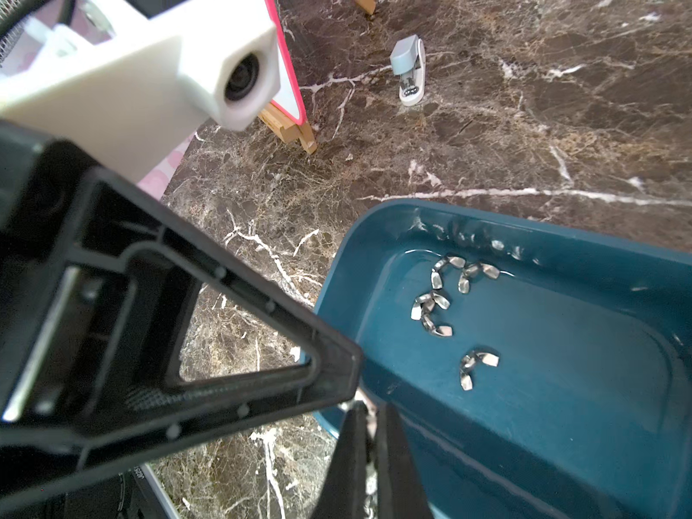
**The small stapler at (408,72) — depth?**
310 millimetres

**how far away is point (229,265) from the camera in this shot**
78 millimetres

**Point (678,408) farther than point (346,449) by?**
84 millimetres

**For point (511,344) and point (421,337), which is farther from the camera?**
Point (421,337)

